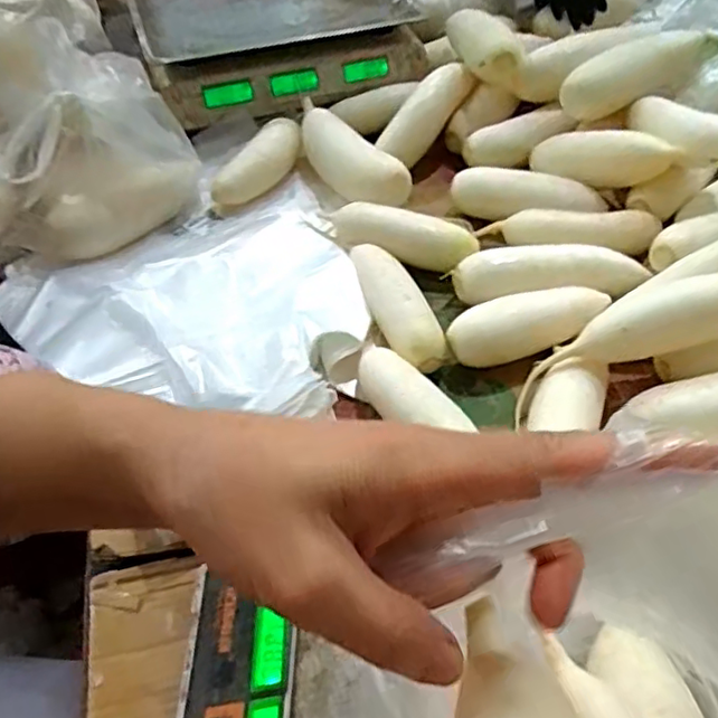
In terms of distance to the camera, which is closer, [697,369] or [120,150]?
[697,369]

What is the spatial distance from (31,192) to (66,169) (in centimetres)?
3.9

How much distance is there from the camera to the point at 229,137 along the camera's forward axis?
0.805 m

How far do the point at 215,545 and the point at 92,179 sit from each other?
57.1cm

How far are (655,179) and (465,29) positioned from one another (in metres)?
0.310

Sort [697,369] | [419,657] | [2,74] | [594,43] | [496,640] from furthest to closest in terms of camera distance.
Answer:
[594,43] > [2,74] > [697,369] > [496,640] > [419,657]

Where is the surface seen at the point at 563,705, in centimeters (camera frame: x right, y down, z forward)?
(6.1, 10.3, 19.9)

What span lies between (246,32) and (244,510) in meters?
0.820

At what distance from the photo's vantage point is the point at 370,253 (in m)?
0.665

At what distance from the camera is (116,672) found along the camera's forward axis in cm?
44.6

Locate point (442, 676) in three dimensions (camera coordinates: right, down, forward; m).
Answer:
(0.024, 0.090, 0.191)

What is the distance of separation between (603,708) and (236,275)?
49.3 centimetres

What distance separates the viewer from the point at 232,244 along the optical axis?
2.215 ft

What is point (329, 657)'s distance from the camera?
35.3 cm

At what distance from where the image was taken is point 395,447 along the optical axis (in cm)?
19.2

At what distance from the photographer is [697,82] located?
30.13 inches

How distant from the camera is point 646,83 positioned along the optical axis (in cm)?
74.8

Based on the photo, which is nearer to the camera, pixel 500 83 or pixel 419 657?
pixel 419 657

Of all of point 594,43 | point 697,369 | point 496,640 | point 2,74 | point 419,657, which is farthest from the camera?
point 594,43

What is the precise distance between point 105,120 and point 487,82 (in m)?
0.425

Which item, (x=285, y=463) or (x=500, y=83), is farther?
(x=500, y=83)

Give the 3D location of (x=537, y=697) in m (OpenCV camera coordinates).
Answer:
(0.054, 0.102, 0.202)

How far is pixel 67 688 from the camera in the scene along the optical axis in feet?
1.683
